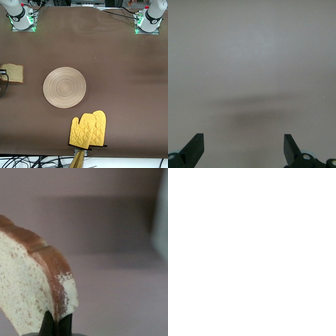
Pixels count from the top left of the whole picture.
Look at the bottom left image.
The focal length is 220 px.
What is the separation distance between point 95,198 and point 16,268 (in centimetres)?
25.6

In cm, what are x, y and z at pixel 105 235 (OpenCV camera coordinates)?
(4.1, -3.2, 43.4)

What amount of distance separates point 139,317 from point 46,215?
1.223ft

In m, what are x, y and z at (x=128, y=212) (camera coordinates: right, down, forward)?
(0.081, -0.074, 0.410)

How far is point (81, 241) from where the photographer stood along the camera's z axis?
17.15 inches

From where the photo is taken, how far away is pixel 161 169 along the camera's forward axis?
0.372 metres

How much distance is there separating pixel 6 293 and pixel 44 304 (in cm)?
6.4

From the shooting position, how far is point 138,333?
0.625m

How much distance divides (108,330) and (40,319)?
48.1cm

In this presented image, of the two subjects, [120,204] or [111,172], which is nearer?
[111,172]

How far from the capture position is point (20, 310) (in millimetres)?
185

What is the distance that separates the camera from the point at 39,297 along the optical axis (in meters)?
0.153

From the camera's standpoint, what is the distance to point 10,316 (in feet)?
0.670

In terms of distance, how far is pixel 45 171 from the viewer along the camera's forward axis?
351mm

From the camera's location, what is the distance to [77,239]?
0.432 m

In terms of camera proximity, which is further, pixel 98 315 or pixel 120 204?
pixel 98 315

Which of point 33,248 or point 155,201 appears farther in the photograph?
point 155,201
